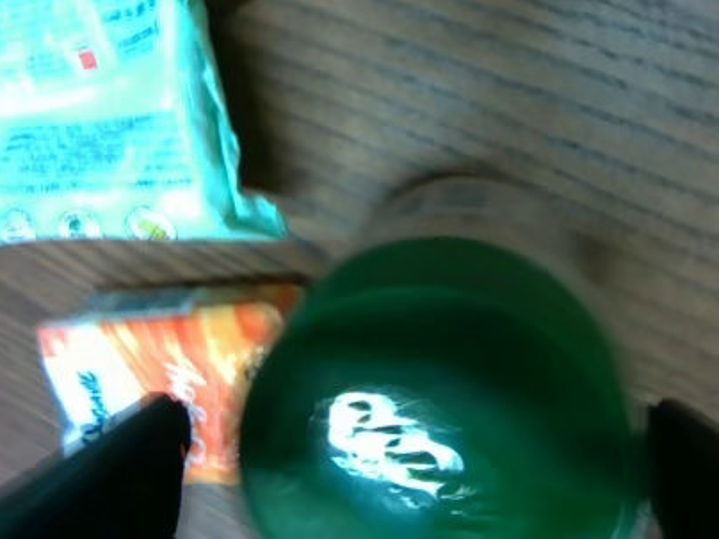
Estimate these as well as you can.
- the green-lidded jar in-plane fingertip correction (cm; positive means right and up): [0.2, 1.2]
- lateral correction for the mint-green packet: left
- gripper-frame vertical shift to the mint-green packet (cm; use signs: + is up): 4.1
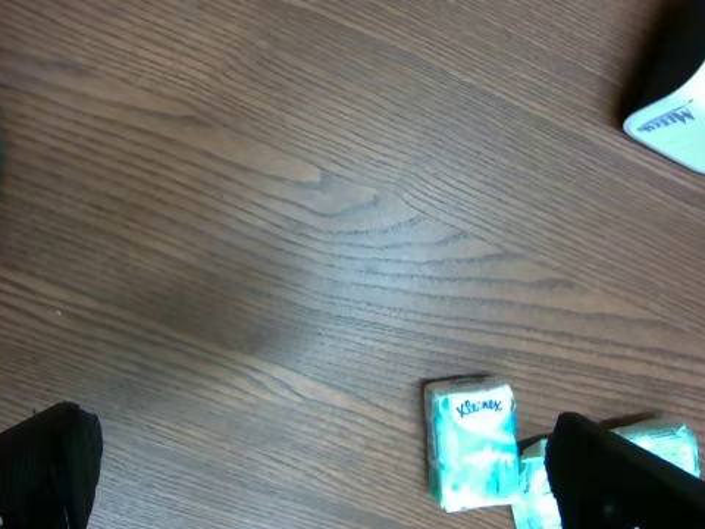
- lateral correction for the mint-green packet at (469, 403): right
